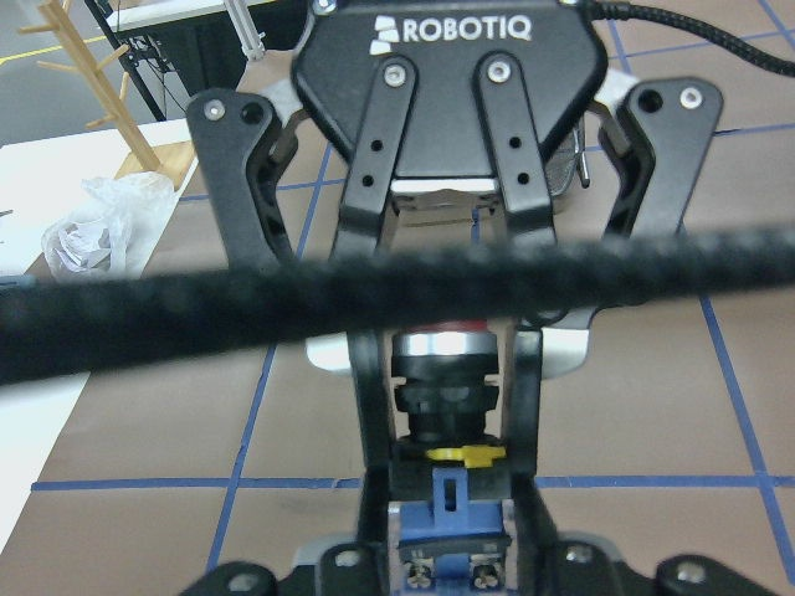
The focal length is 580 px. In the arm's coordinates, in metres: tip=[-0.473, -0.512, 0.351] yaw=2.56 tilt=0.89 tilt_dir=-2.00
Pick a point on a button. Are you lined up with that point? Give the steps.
Button: at (445, 374)
Spot straight below the gripper: (445, 506)
Offset right in the picture: about 0.006 m
Offset up in the picture: about 0.017 m
Picture right, in the arm's axes = (cos(yaw), sin(yaw)) = (cos(2.56), sin(2.56)) = (-0.836, 0.549)
Picture up, in the arm's axes = (-sin(yaw), cos(yaw)) = (-0.549, -0.836)
Move = offset right * picture right + offset up * picture up = 0.006 * (-0.836, 0.549) + 0.017 * (-0.549, -0.836) = (-0.014, -0.011) m
Goal = tip + move = (-0.473, -0.512) + (-0.014, -0.011) = (-0.487, -0.523) m
Length of the move = sqrt((-0.014)^2 + (-0.011)^2) = 0.018 m
Lined up (within 0.02 m)? 0.018 < 0.02, so yes
